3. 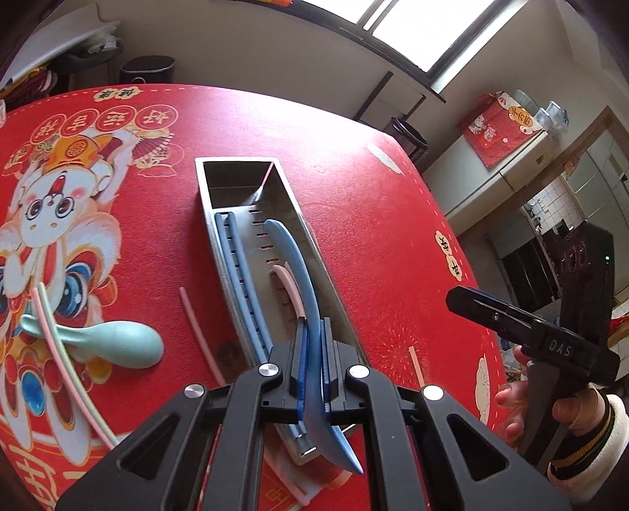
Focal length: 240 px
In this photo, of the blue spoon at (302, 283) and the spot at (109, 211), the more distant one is the spot at (109, 211).
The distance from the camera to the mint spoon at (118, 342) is 0.127 metres.
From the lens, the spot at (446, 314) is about 0.342 metres away.
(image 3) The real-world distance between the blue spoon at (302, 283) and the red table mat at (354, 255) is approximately 0.195 metres.
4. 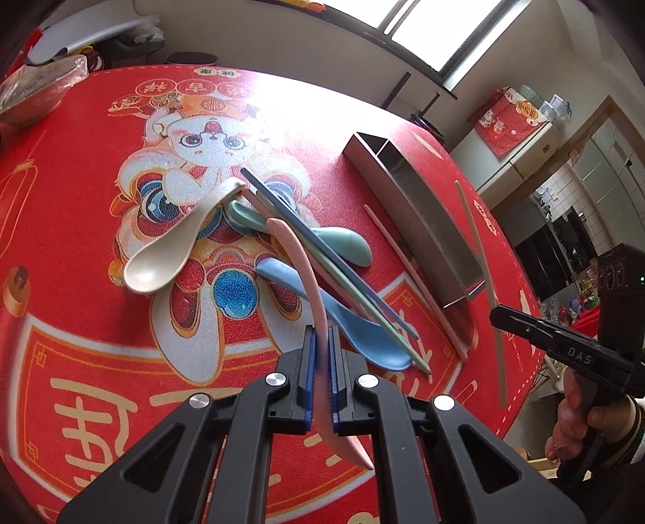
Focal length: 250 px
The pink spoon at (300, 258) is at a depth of 0.120 metres.
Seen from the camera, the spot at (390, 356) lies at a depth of 0.191 metres.
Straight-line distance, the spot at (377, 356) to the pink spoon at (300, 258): 0.116 metres.
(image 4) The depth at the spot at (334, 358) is 0.094 metres.
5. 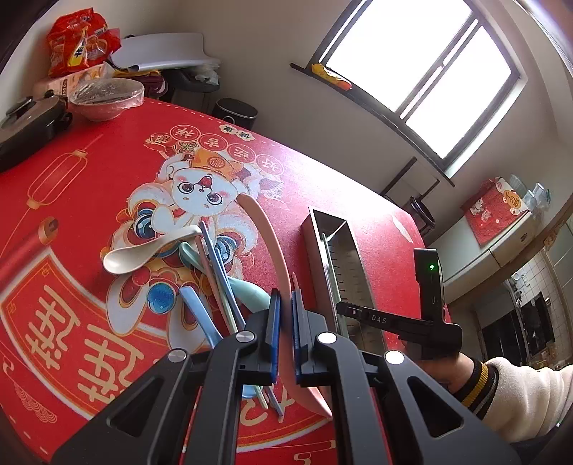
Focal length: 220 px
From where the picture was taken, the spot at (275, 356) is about 0.073 metres away.
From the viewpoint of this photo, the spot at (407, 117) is 1.195 metres away.
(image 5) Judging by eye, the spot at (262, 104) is 1.101 metres from the camera.
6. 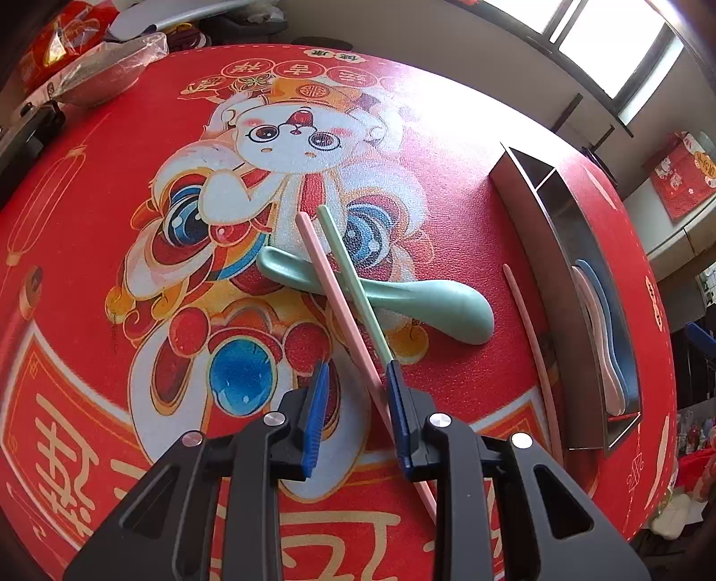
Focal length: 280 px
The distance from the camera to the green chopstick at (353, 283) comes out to 0.138 metres.
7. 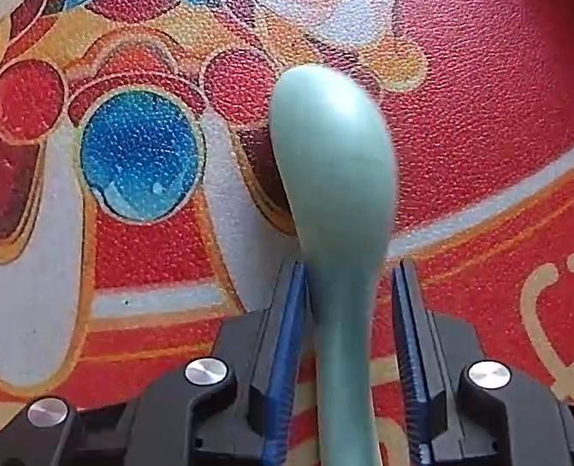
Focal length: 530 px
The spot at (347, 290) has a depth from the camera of 0.126 metres.
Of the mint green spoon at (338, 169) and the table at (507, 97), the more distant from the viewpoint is the table.
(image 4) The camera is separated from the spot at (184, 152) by 0.218 metres.
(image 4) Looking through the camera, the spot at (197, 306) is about 0.158 metres away.
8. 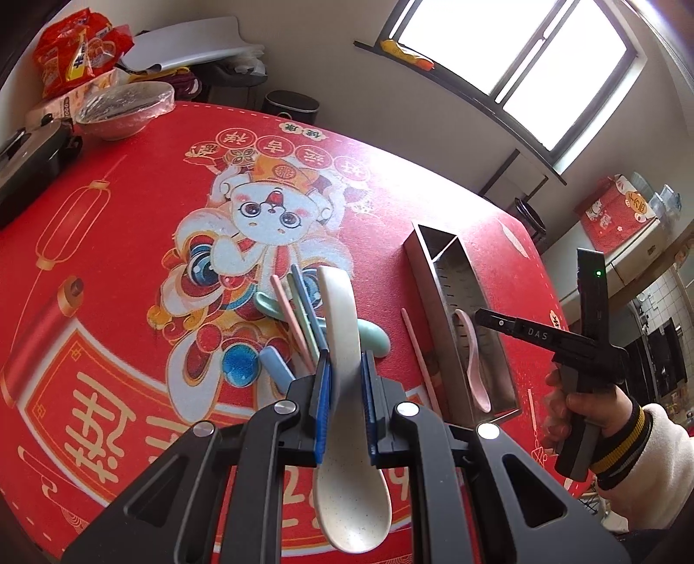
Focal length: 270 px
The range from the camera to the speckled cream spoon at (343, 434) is 0.104 metres.
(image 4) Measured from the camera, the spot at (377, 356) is 0.188 metres away.
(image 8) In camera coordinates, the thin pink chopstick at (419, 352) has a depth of 0.287 metres.
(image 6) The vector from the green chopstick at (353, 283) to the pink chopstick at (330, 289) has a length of 0.012 metres.
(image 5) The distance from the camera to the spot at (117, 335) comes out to 0.167 metres.
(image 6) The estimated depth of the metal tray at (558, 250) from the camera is 0.164 metres.
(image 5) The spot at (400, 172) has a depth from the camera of 1.406 metres.
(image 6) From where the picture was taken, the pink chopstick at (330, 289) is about 0.134 metres away.
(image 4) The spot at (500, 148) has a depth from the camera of 1.309 metres.
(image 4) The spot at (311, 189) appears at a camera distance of 0.272 metres.
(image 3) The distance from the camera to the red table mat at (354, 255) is 0.304 metres.
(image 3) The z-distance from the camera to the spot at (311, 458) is 0.131 metres.
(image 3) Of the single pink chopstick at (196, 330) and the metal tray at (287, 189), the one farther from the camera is the metal tray.
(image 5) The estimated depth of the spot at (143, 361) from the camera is 0.167 metres.
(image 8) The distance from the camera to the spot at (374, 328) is 0.266 metres.
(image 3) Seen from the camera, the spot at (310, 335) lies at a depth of 0.109 metres.
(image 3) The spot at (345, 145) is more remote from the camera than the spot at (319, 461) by 0.283 metres.
